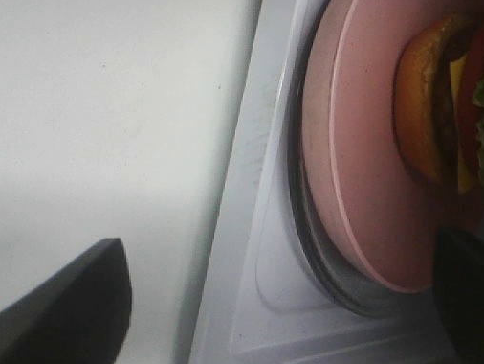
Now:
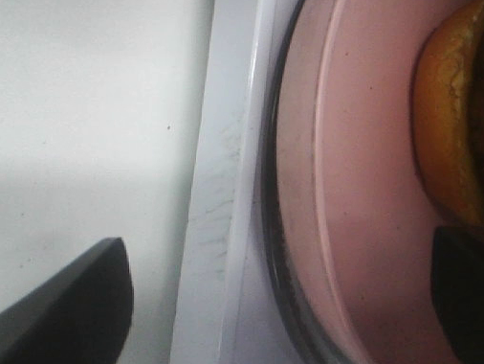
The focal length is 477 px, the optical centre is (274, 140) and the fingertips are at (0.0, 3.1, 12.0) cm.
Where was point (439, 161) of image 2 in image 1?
[410, 127]
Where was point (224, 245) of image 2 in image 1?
[260, 164]
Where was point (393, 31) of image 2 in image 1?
[385, 32]
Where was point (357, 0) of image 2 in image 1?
[363, 9]
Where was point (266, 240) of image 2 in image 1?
[288, 162]
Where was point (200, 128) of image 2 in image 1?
[245, 86]
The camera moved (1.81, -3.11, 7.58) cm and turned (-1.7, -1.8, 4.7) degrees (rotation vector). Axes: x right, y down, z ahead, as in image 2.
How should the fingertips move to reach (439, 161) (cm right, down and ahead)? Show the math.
Same point in image 1: (410, 127)
Lens distortion: small
With the camera's turn undone = (410, 127) rotated by (1.7, 1.8, -4.7) degrees = (424, 101)
Disparity in y = 101 - 161 = -60 px
Pixels from centre = 101 - 140 = -39 px
Depth = (focal length * move down - pixels from centre * move ahead) / disparity = (477 * (-3.11) - (-39) * 7.58) / (-60) = (-1483.47 - (-295.62)) / (-60) = -1187.85 / (-60) = 19.8 cm
Right of the camera = (x - centre x) * depth / focal length = (439 - 274) * 19.8 / 477 = 6.8 cm
Down from the camera = (y - centre y) * depth / focal length = (161 - 140) * 19.8 / 477 = 0.9 cm
Offset = (right, down, depth) - fingertips = (6.8, 0.9, 19.8) - (0.0, 3.1, 12.0) = (6.8, -2.2, 7.8) cm
Would closing now pinch that exact spot? no
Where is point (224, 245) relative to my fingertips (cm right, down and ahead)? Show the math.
Same point in image 1: (260, 164)
Lens distortion: small
With the camera's turn undone = (260, 164) rotated by (1.7, 1.8, -4.7) degrees = (276, 150)
Disparity in y = 150 - 245 = -95 px
Pixels from centre = 150 - 140 = 10 px
Depth = (focal length * move down - pixels from centre * move ahead) / disparity = (477 * (-3.11) - 10 * 7.58) / (-95) = (-1483.47 - 75.8) / (-95) = -1559.27 / (-95) = 16.4 cm
Right of the camera = (x - centre x) * depth / focal length = (224 - 274) * 16.4 / 477 = -1.7 cm
Down from the camera = (y - centre y) * depth / focal length = (245 - 140) * 16.4 / 477 = 3.6 cm
Offset = (right, down, depth) - fingertips = (-1.7, 3.6, 16.4) - (0.0, 3.1, 12.0) = (-1.7, 0.5, 4.4) cm
Would closing now pinch that exact spot? no
